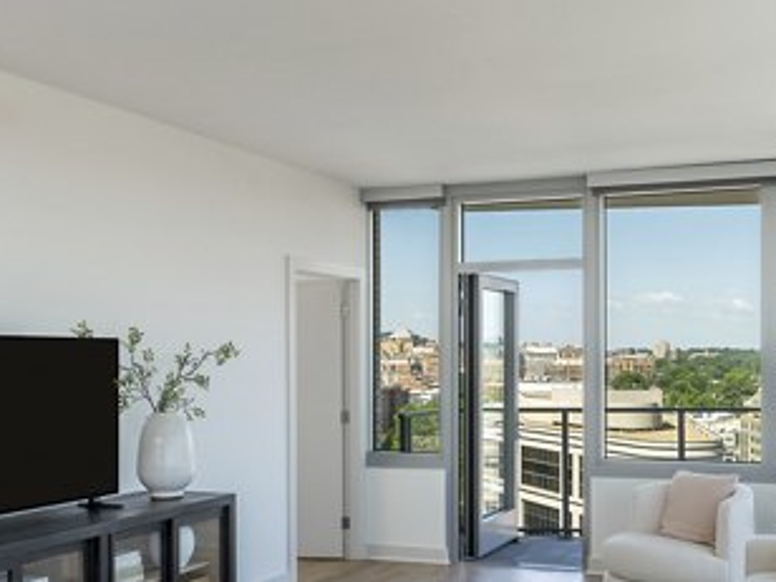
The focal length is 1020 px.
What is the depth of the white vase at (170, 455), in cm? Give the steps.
Edges: (165, 411), (165, 499)
True size ~ 39.8 cm
Apparent size = 499 - 411 = 88 px
Depth = focal length * true size / apparent size = 1020 * 39.8 / 88 = 461.3 cm
